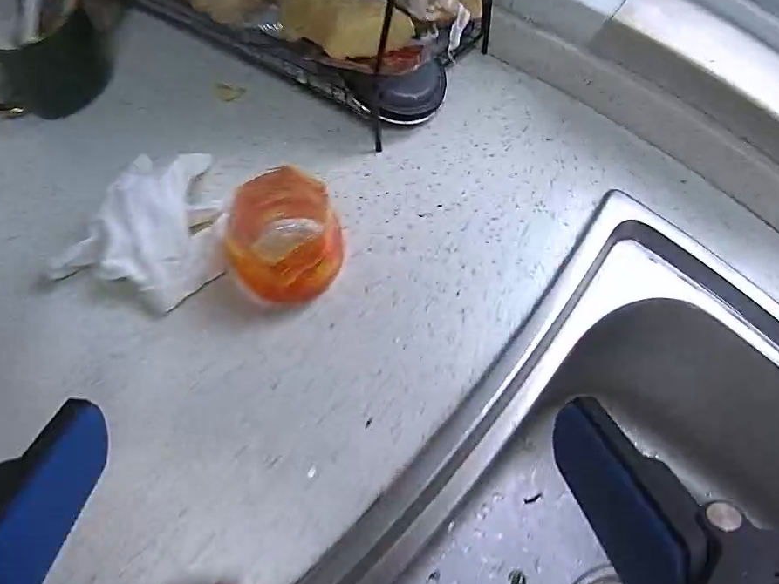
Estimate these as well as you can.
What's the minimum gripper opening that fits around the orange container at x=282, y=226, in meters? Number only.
0.060
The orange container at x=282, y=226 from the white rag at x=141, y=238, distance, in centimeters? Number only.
9.2
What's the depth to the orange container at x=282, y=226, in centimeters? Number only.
26.0
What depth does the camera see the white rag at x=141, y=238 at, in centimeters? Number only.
29.3
